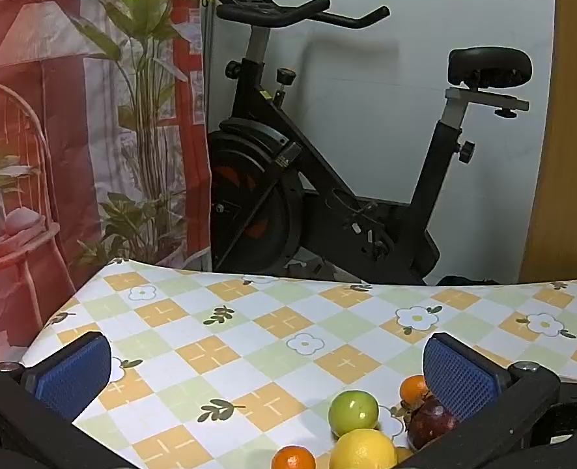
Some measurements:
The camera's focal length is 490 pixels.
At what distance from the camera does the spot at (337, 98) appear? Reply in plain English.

Relative to the camera, the spot at (337, 98) sits at a depth of 60.1 in.

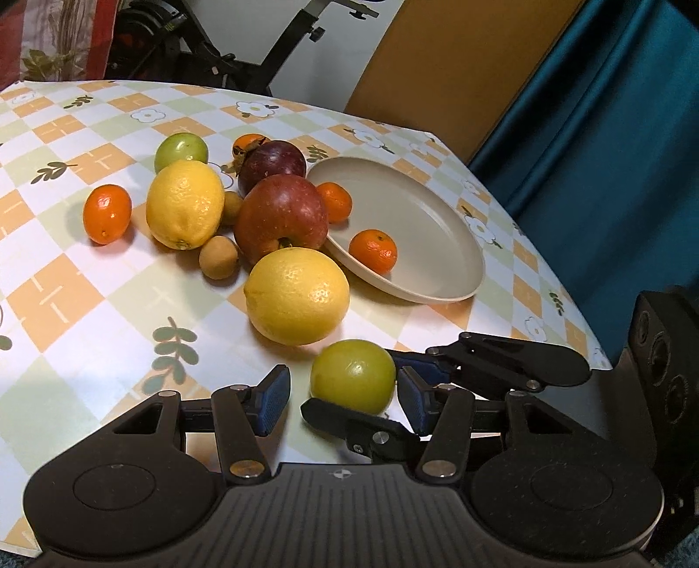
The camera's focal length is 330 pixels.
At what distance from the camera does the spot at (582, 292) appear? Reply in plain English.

Relative to the camera, the spot at (582, 292) sits at a depth of 18.7 in.

